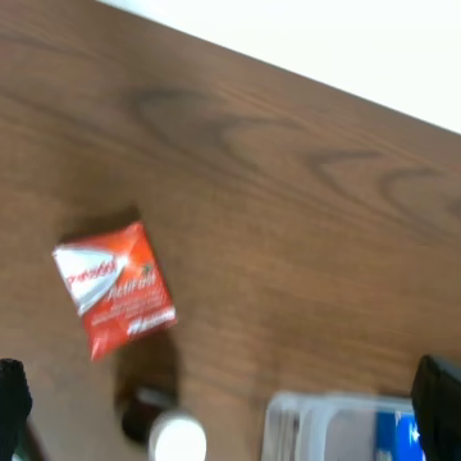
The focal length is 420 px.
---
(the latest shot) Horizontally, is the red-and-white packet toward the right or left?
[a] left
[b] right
[a]
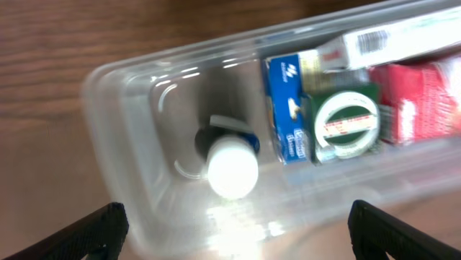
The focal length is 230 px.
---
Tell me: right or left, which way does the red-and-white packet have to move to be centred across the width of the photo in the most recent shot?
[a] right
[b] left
[b]
